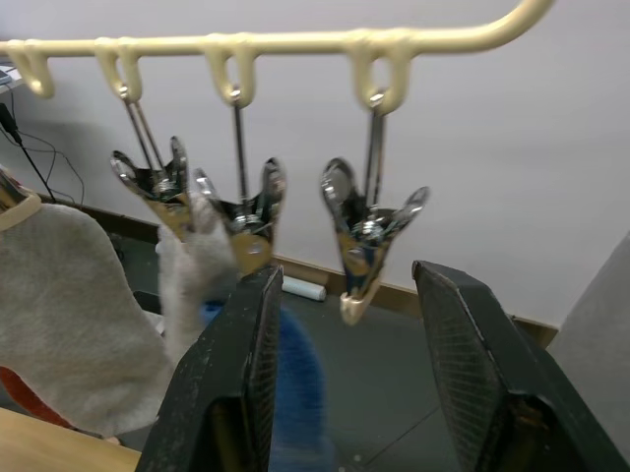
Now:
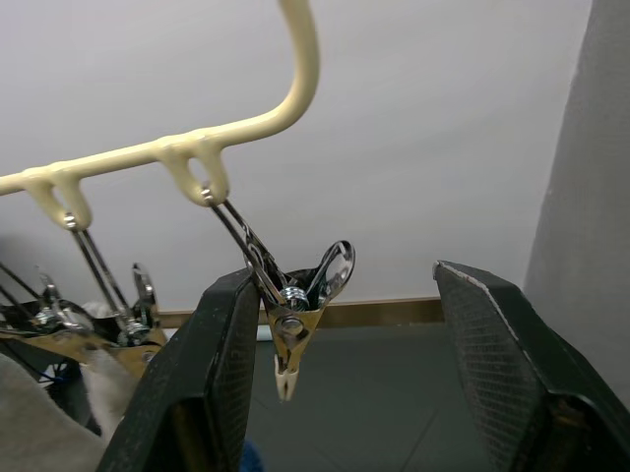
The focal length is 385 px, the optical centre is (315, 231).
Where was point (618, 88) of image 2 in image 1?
out of view
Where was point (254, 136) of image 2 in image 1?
moved
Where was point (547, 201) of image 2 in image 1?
[621, 246]
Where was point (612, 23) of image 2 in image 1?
out of view
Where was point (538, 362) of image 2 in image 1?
on the gripper
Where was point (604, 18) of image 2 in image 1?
out of view
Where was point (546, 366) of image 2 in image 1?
on the gripper
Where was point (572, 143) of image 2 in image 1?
out of view
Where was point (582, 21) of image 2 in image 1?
out of view
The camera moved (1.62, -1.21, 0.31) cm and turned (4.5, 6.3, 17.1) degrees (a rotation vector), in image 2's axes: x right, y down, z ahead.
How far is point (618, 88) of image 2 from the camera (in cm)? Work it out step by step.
In image 1: out of view, so can't triangulate
Depth ≈ 61.3 cm
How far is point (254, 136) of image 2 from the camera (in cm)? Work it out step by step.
In image 1: it moved, so can't triangulate
Depth ≈ 11.1 cm
